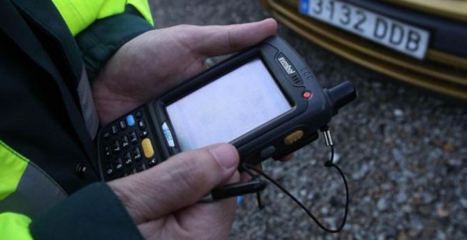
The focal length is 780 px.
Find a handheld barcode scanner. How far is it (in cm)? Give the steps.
Position in the image: (226, 113)
Opposite edges: (99, 148), (351, 84)
Size in the image = sqrt((351 - 99)**2 + (148 - 84)**2) = 260 px
Actual size ~ 20.0 cm
Distance from the camera = focal length * actual size / size in the image = 780 * 20.0 / 260 = 60.0 cm
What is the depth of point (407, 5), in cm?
82.1
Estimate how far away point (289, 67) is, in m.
0.59
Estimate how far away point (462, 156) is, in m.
0.84
